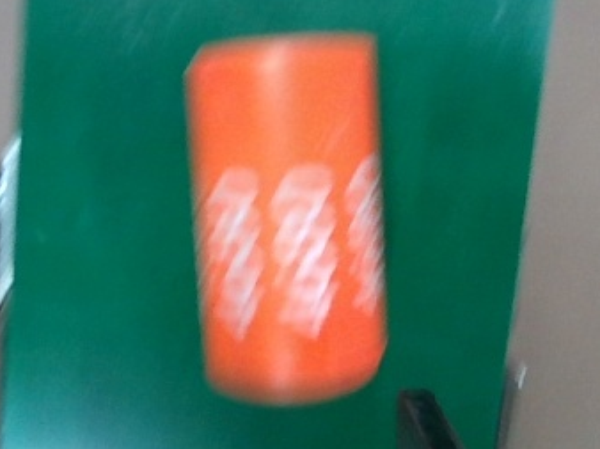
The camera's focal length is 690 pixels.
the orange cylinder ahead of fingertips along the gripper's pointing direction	1.7 centimetres
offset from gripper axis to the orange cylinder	right 2.2 centimetres and up 4.4 centimetres
